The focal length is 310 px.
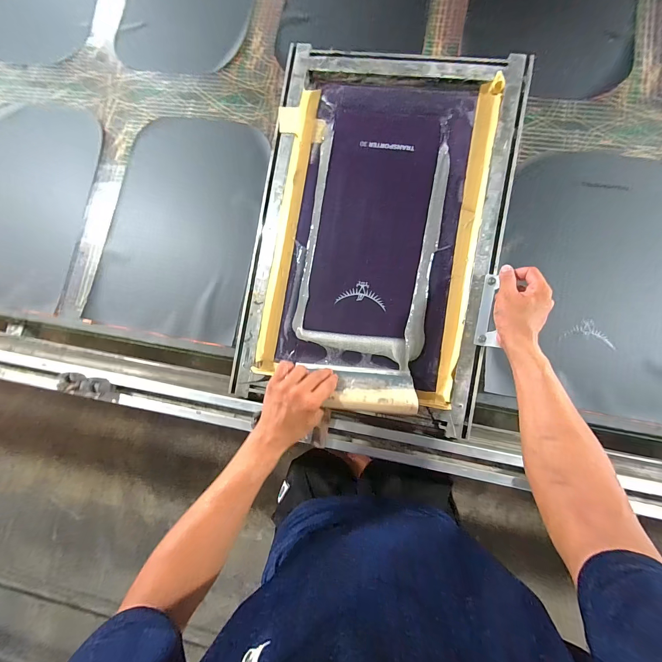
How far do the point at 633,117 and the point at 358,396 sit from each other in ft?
2.38

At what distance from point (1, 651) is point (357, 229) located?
7.319 feet

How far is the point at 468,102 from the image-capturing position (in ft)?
1.80

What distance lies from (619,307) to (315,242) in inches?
21.48

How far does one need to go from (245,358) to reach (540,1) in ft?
3.02

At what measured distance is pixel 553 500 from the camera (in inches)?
12.92

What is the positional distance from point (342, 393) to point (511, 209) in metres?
0.46

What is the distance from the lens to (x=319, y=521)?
19.16 inches

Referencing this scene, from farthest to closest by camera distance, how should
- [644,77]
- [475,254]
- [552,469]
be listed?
[644,77]
[475,254]
[552,469]

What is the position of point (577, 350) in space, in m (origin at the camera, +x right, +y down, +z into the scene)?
(0.433, 0.034, 0.540)

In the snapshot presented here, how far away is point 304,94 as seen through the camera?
56.8cm

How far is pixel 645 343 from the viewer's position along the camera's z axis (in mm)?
521

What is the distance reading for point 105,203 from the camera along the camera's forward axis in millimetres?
681

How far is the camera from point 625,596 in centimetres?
22.1

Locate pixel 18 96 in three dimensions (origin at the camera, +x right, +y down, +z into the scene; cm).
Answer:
(-75.4, -56.6, 75.3)

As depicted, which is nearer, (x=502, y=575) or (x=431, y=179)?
(x=502, y=575)

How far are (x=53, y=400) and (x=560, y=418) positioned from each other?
200.8cm

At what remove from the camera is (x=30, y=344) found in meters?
0.66

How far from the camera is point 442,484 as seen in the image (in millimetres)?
550

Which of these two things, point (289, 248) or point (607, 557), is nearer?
point (607, 557)

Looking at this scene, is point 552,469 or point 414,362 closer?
point 552,469

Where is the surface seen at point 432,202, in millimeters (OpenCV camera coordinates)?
(183, -231, 555)

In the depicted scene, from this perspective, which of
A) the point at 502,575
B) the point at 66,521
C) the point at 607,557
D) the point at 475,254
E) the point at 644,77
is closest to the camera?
the point at 607,557
